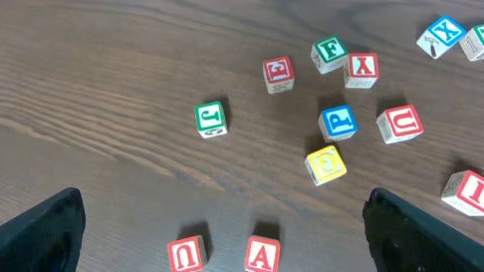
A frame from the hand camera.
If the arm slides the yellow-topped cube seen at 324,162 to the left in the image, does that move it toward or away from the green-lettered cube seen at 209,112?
toward
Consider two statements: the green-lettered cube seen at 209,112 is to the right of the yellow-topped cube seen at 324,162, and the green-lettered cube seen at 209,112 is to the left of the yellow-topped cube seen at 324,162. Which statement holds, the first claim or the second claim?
the second claim
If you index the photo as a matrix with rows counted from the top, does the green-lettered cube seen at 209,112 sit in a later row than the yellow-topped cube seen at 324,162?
no
